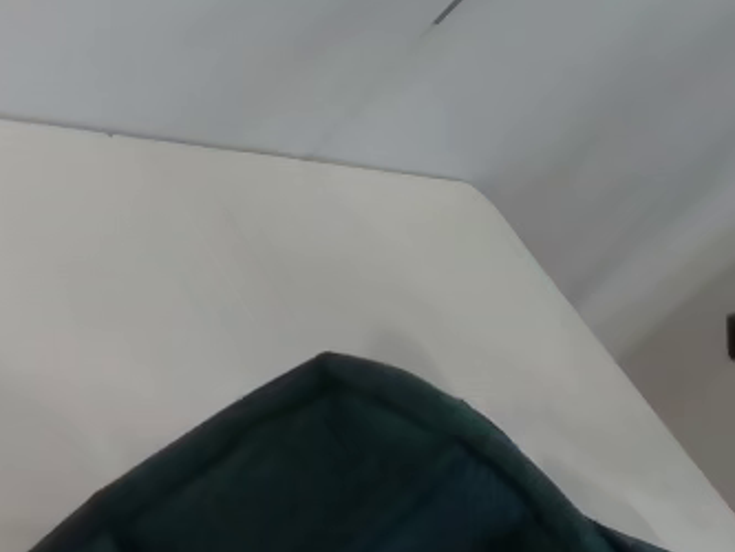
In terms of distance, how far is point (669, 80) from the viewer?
95.0cm

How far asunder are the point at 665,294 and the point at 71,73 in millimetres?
1153

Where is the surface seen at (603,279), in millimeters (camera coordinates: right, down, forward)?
(237, 3, 1338)

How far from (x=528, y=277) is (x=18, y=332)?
0.459m

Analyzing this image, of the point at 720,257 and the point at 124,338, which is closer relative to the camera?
the point at 124,338

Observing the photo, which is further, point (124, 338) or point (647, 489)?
point (647, 489)

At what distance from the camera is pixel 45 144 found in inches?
21.82

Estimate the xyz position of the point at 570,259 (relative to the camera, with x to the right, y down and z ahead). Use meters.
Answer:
(0.182, -0.015, 1.200)

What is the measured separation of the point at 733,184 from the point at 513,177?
1.568ft

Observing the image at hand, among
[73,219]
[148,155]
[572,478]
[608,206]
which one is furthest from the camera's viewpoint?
[608,206]

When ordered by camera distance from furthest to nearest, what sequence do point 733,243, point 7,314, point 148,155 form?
point 733,243 → point 148,155 → point 7,314

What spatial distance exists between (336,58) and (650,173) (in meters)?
0.533

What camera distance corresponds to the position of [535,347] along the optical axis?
792 millimetres

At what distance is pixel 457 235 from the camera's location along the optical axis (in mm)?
817

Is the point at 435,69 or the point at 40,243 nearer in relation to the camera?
the point at 40,243

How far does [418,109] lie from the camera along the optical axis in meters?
0.750

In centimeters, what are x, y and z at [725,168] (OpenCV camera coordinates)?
(33.8, -10.2, 125.9)

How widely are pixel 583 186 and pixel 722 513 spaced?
0.310 m

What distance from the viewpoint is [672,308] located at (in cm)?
168.9

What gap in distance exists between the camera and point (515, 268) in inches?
33.65

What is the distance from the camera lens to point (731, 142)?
3.904 ft

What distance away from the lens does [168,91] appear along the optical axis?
59.0cm

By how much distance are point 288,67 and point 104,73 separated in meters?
0.104
